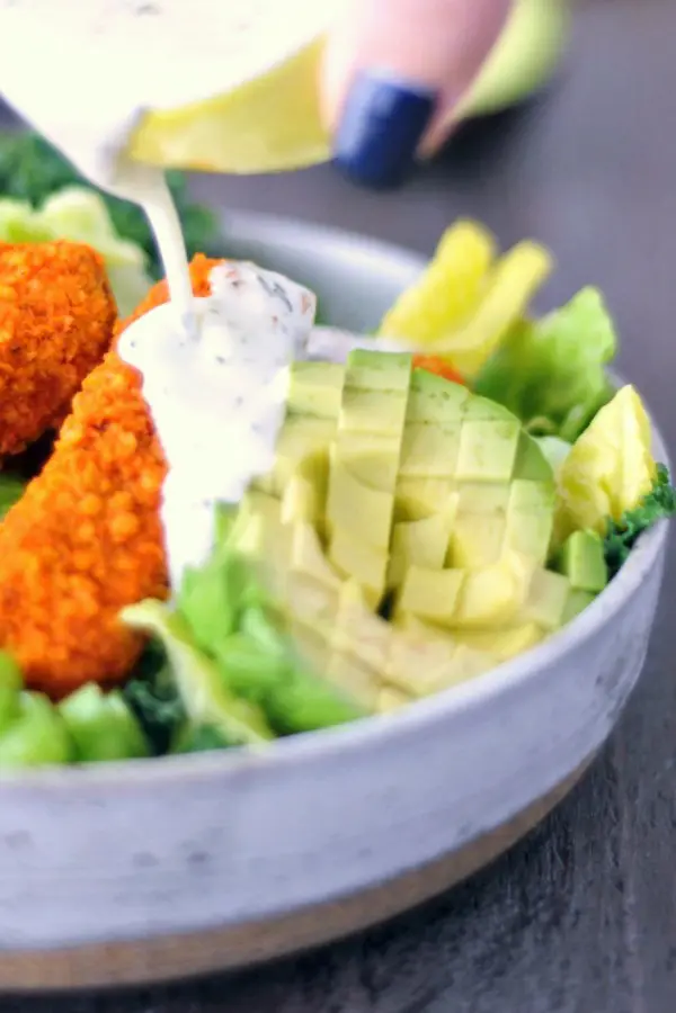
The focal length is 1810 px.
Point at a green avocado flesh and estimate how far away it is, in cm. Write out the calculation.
Pixel: (408, 532)
Edge pixels: (293, 367), (499, 661)
Size in pixels = sqrt((499 - 293)^2 + (661 - 367)^2) = 359 px
Actual size ≈ 7.0 cm
Depth = focal length * actual size / size in pixels = 1810 * 7.0 / 359 = 35.3 cm
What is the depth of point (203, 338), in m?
0.378
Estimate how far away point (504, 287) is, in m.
0.479
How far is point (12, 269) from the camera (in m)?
0.418
